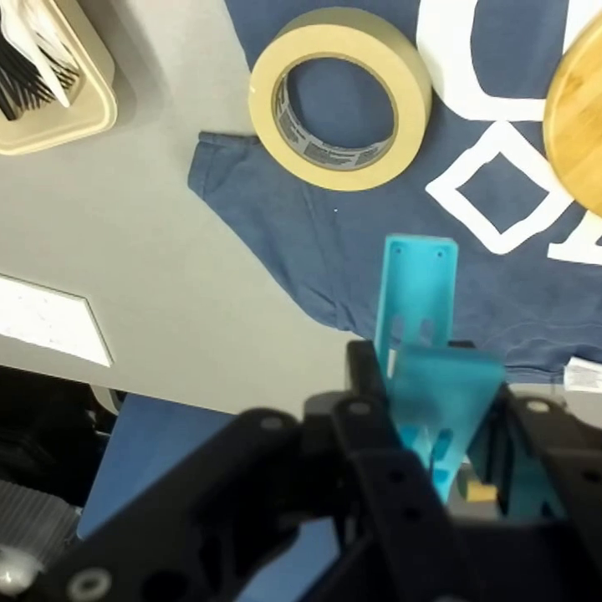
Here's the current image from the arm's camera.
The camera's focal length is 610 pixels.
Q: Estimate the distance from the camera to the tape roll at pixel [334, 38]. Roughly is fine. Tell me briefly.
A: Close to 35 centimetres.
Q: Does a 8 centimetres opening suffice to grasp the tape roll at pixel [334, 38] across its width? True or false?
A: false
